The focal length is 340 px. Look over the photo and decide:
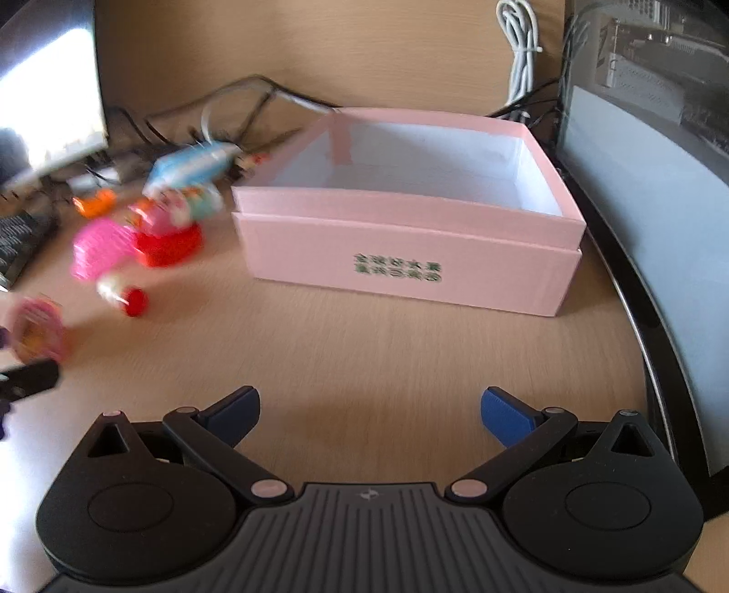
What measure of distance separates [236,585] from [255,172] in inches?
8.47

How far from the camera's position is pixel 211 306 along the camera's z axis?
0.21m

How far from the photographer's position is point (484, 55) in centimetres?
31.1

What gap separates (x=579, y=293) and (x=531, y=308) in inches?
2.00

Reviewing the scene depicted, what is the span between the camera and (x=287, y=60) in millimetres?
352

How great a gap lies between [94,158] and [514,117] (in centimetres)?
68.9

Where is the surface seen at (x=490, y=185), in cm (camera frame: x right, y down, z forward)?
(12.3, -12.2, 31.2)

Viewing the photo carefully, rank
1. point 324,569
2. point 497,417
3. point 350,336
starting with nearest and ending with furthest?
point 324,569 → point 497,417 → point 350,336

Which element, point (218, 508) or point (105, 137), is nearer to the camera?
point (218, 508)

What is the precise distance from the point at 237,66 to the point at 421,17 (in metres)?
0.25

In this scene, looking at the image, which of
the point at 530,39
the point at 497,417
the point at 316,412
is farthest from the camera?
the point at 530,39

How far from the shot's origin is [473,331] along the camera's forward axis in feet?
0.63

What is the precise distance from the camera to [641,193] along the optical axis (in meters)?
0.16

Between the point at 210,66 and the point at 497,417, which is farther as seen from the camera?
the point at 210,66

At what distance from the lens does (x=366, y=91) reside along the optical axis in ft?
1.23

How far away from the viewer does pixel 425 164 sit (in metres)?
0.33

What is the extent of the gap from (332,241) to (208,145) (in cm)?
21.9

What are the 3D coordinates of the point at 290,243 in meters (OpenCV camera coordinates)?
(-0.046, -0.038, 0.196)

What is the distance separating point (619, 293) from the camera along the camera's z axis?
0.18 meters

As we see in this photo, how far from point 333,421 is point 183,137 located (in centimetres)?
52.4

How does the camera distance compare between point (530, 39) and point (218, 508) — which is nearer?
point (218, 508)

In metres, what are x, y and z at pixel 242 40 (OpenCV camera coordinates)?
(-0.170, -0.361, 0.332)

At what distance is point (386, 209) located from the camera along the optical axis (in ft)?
0.56
